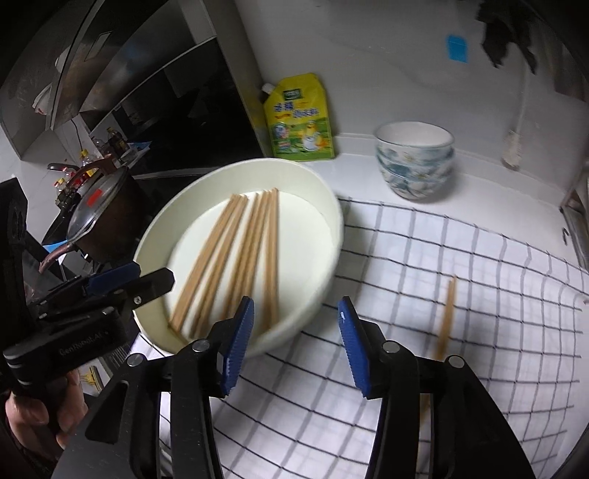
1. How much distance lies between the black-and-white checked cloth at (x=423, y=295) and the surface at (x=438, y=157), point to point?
6.7 inches
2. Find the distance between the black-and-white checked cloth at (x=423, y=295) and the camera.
9.0 inches
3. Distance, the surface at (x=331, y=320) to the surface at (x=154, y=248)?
11.0 inches
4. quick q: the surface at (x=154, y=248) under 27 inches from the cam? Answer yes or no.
Yes
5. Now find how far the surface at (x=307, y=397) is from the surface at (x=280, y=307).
4.1 inches
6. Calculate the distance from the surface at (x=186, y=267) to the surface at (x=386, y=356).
12.1 inches
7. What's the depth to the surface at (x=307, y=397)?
7.8 inches
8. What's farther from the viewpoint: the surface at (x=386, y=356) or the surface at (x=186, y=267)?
The surface at (x=186, y=267)
